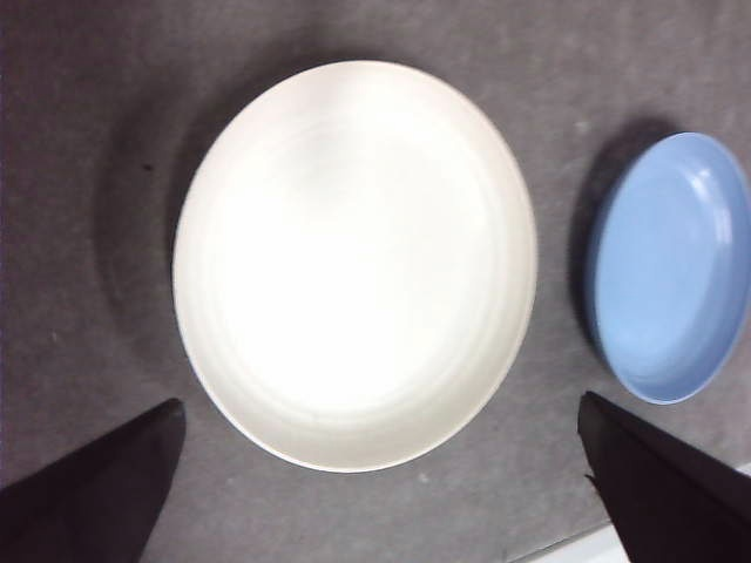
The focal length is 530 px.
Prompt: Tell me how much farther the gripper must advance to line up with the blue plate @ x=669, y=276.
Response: 0.29 meters

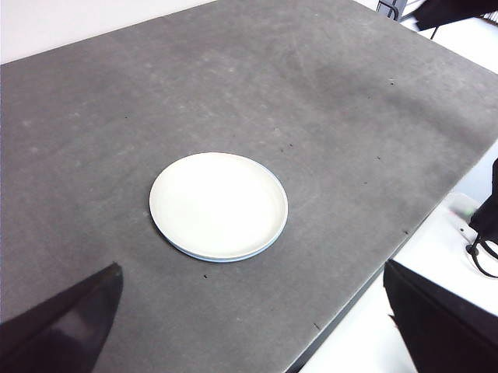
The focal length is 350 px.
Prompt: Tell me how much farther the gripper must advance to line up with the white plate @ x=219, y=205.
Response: 0.40 meters

